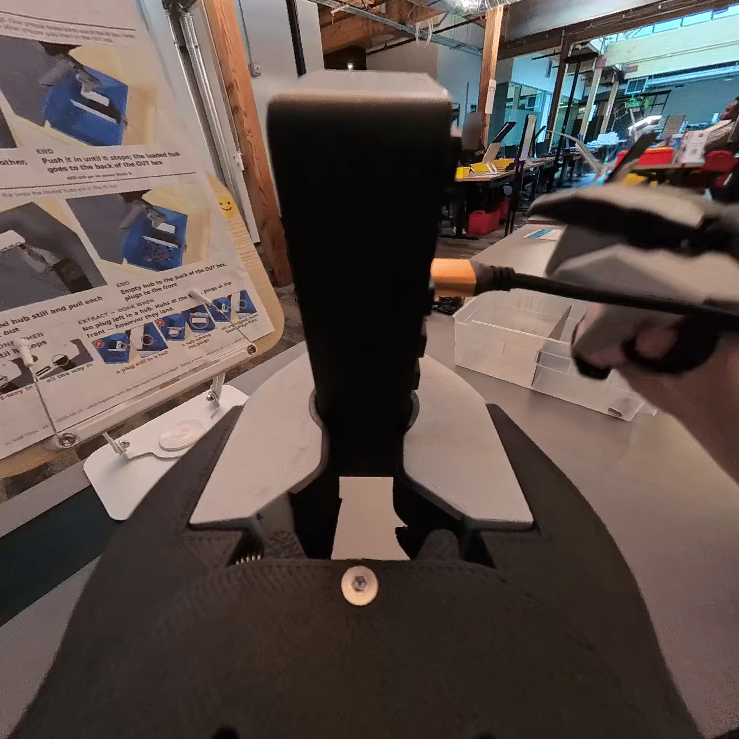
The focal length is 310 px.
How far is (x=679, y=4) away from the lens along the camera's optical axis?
402.7 centimetres

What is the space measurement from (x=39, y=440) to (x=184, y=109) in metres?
4.26

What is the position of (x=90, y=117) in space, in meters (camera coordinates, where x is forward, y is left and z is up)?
(0.291, 0.262, 0.237)

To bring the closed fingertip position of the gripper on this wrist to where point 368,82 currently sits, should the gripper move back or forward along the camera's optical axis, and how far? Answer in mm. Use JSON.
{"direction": "back", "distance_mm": 99}

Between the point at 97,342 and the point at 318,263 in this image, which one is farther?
the point at 97,342

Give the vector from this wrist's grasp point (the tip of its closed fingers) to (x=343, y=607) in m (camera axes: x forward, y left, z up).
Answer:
(-0.096, 0.004, -0.046)

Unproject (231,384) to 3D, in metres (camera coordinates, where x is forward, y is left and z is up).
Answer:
(0.576, 0.256, -0.028)

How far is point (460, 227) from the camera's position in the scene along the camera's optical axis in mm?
4215

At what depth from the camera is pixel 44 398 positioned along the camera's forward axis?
275 millimetres

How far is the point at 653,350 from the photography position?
16.0 centimetres

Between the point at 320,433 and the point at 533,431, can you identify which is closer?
the point at 320,433

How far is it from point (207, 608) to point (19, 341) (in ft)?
1.16

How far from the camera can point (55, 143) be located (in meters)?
0.28

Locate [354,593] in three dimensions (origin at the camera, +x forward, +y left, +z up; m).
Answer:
(0.052, 0.002, -0.037)

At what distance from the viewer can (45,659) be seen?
0.26 m

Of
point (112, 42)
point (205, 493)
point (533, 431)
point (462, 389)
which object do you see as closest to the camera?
point (205, 493)

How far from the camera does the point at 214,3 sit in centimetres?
205.9

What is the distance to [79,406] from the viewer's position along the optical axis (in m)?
0.29

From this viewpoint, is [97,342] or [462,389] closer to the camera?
[462,389]

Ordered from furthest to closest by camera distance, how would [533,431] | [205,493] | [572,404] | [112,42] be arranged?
1. [572,404]
2. [533,431]
3. [112,42]
4. [205,493]

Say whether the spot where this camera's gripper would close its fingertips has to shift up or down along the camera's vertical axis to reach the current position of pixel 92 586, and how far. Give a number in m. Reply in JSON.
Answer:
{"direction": "down", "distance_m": 0.046}

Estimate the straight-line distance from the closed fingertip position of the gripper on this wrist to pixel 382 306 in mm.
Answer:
88

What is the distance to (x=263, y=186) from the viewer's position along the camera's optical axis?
2.67 meters

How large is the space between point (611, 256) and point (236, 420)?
6.15 inches

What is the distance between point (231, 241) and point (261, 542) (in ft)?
1.34

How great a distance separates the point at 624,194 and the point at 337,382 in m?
0.19

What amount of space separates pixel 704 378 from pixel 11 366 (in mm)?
499
